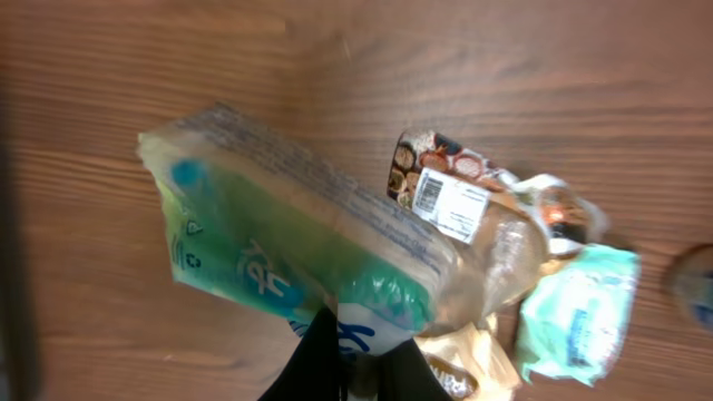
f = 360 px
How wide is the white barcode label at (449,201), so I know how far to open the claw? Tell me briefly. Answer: Looks like 1.9 inches.
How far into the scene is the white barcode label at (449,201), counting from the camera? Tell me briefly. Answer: Approximately 10.0 inches.
